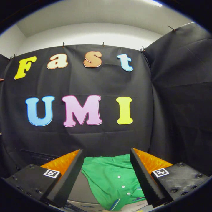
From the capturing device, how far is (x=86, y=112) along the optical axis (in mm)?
844

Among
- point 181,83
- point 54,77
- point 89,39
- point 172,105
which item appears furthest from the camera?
point 89,39

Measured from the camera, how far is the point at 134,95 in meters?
0.954

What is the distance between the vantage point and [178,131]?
631mm

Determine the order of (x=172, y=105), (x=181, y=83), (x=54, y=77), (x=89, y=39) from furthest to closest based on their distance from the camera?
(x=89, y=39) > (x=54, y=77) > (x=172, y=105) > (x=181, y=83)

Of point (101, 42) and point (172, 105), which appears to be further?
point (101, 42)

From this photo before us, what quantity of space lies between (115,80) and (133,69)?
0.303 meters

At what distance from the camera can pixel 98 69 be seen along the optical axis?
919 millimetres

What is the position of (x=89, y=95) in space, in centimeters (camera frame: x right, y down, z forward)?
(-15.2, -11.0, 86.9)

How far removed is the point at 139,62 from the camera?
1018 millimetres

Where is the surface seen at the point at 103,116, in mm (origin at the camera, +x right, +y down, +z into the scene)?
(-26, 115, 870)

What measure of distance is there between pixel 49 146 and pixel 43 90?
2.050 ft

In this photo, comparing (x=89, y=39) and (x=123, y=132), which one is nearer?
(x=123, y=132)

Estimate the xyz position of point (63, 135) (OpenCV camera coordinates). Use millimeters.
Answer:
(-382, 298, 771)

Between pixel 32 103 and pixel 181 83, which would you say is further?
pixel 32 103

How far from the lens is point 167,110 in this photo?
0.777m

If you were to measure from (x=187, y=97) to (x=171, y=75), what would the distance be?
10.71 inches

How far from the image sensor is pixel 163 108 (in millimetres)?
824

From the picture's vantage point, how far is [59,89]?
81.4 cm

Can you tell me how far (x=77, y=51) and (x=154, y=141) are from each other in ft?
4.633

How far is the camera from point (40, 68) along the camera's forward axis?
2.576 ft

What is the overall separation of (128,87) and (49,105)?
795 mm

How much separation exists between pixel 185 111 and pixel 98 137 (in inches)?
31.53
